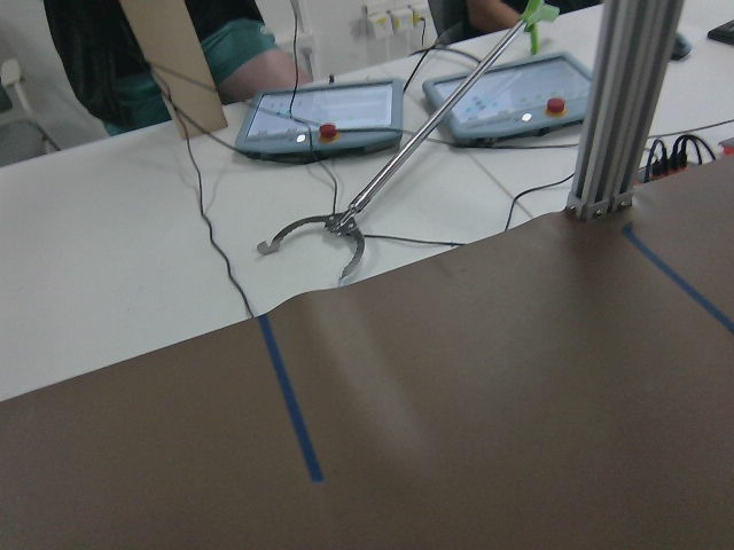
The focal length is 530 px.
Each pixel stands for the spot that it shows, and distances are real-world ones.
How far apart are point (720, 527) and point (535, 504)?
0.414 ft

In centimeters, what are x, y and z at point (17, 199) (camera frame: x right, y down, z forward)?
(-62.1, -13.9, 94.4)

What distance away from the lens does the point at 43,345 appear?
701 millimetres

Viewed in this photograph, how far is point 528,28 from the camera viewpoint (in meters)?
1.064

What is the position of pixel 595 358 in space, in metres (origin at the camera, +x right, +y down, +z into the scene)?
(0.203, 0.071, 0.476)

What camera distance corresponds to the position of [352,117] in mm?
949

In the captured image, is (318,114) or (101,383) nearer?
(101,383)

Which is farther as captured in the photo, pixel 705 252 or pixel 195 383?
pixel 705 252

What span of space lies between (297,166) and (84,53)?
0.618m

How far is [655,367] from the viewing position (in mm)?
464

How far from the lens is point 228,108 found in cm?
109.2

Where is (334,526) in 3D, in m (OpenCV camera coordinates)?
(-0.025, 0.186, 0.400)

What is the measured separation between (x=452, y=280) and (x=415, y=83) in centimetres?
65.9

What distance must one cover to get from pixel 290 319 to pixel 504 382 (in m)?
0.217

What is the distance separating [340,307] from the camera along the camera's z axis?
54.6 cm

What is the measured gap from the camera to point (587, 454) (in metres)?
0.417

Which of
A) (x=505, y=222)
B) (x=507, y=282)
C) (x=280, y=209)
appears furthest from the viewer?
(x=280, y=209)

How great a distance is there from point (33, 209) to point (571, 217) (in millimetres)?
868

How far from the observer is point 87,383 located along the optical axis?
51.2 cm

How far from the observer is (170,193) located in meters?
0.907

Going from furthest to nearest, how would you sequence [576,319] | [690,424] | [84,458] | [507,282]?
[507,282], [576,319], [84,458], [690,424]

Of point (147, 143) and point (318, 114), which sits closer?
point (318, 114)

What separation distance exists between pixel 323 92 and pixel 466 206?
41.4cm
